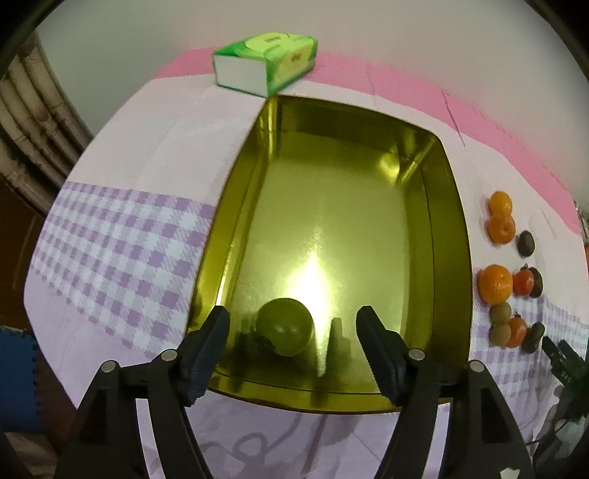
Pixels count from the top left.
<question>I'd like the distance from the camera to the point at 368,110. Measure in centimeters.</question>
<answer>17</answer>
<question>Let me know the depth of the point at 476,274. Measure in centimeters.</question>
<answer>17</answer>
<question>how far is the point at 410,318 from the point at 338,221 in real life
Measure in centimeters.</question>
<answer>10</answer>
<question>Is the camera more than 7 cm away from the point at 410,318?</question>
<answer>yes</answer>
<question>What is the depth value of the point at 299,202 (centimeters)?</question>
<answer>19</answer>
